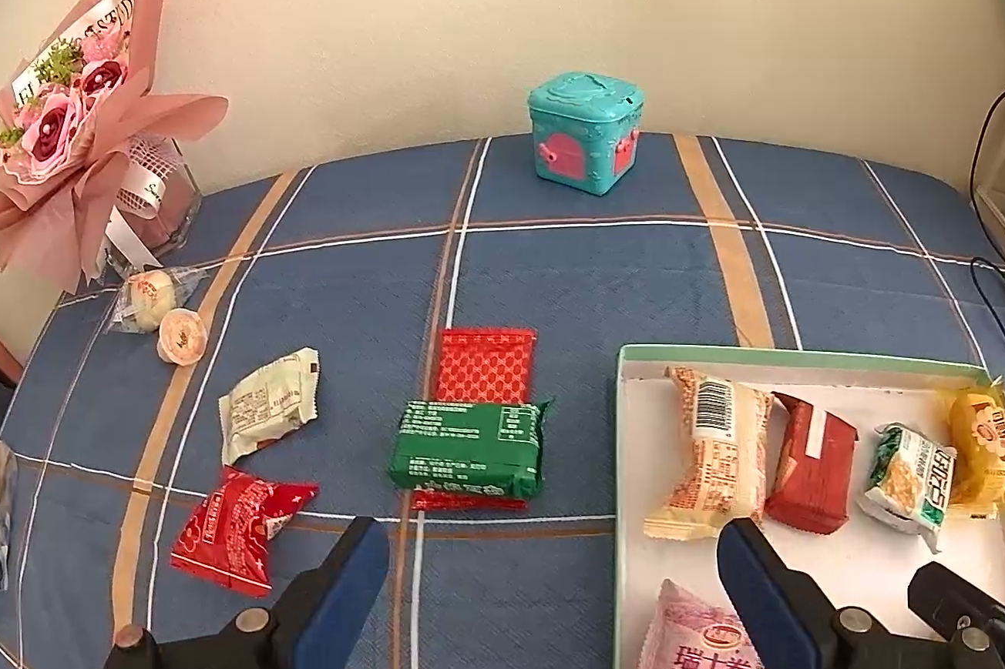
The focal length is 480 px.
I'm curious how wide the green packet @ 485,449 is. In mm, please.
44 millimetres wide.
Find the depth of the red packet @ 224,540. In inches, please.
7.6 inches from the camera.
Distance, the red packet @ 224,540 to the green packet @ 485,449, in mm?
I get 146 millimetres.
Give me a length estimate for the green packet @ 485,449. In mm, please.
I make the green packet @ 485,449 about 72 millimetres.
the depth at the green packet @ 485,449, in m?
Somewhere near 0.223 metres.
